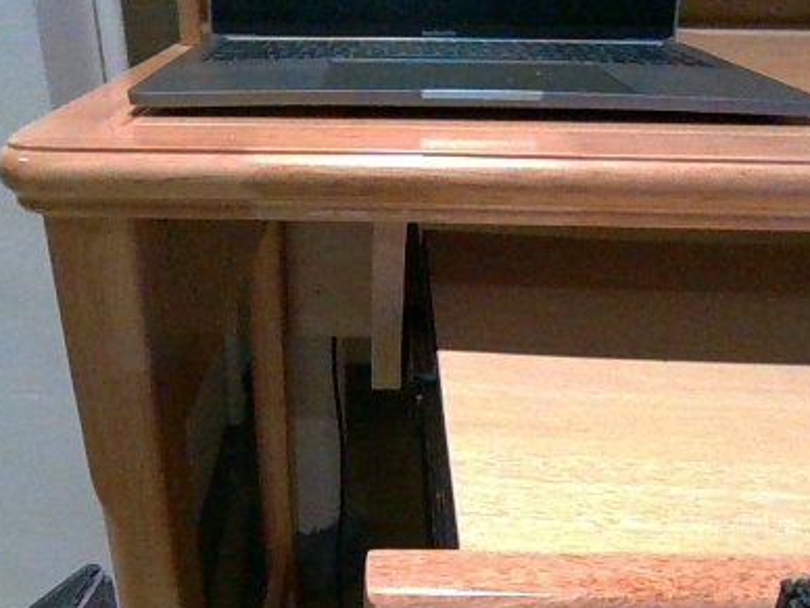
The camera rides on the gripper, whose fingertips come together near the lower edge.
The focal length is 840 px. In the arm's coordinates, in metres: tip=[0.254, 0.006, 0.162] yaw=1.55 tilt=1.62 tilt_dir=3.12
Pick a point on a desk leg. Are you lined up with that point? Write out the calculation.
Desk leg: at (153, 542)
Where the gripper would land, going straight down: below the image
Error right in the image ≈ -0.111 m
Error up in the image ≈ 0.260 m
Image right, in the arm's axes = (cos(yaw), sin(yaw)) = (cos(1.55), sin(1.55)) = (0.021, 1.000)
Image up, in the arm's axes = (-sin(yaw), cos(yaw)) = (-1.000, 0.021)
Move = error right × image right + error up × image up = -0.111 × (0.021, 1.000) + 0.260 × (-1.000, 0.021) = (-0.262, -0.106) m
Goal = tip + move = (0.254, 0.006) + (-0.262, -0.106) = (-0.008, -0.100) m
Length of the move = √((-0.262)² + (-0.106)²) = 0.283 m
Lined up (within 0.02 m)? 0.283 ≥ 0.02, so no
